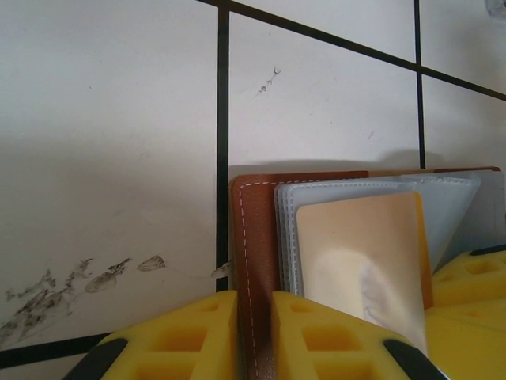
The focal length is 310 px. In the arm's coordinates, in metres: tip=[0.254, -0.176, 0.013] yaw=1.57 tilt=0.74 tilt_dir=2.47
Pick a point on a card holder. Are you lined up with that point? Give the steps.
Card holder: pixel (254, 229)
Spot straight below the gripper: (256, 305)
Error right in the picture: about -0.002 m
Error up in the picture: about 0.023 m
Picture right, in the arm's axes = (cos(yaw), sin(yaw)) = (cos(1.57), sin(1.57)) = (0.001, 1.000)
Picture up, in the arm's axes = (-sin(yaw), cos(yaw)) = (-1.000, 0.001)
Move = error right * picture right + error up * picture up = -0.002 * (0.001, 1.000) + 0.023 * (-1.000, 0.001) = (-0.023, -0.002) m
Goal = tip + move = (0.254, -0.176) + (-0.023, -0.002) = (0.231, -0.178) m
Length of the move = sqrt((-0.023)^2 + (-0.002)^2) = 0.023 m
Lined up (within 0.02 m)? 0.023 >= 0.02, so no
